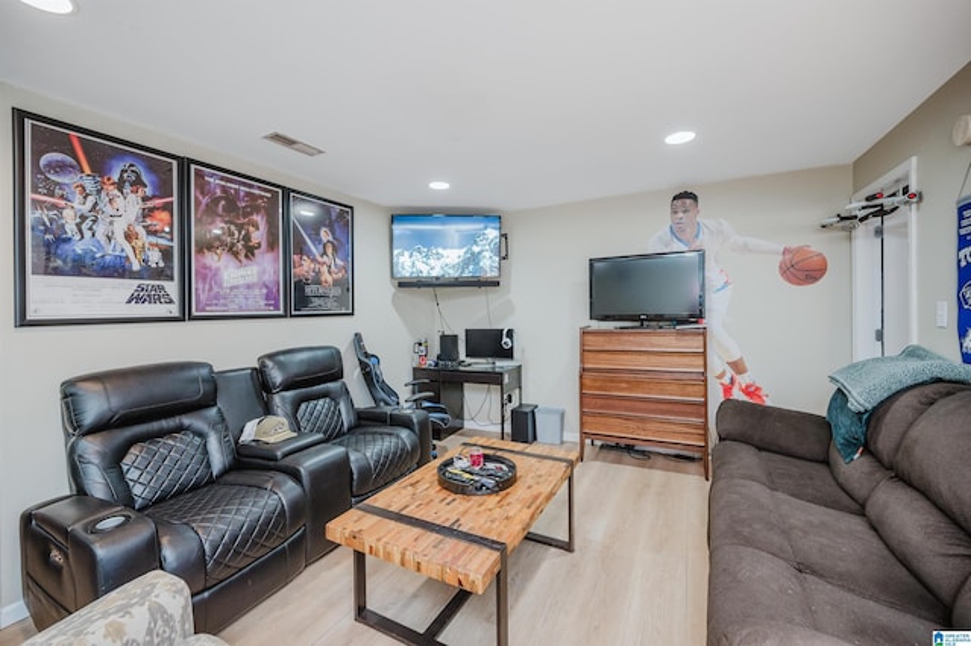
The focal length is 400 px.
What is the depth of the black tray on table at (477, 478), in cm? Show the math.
Opposite edges: (437, 477), (517, 472)
Physical span ~ 38.9 cm
Apparent span = sqrt((517 - 437)**2 + (477 - 472)**2) = 80 px
Depth = focal length * physical span / apparent span = 400 * 38.9 / 80 = 194.5 cm
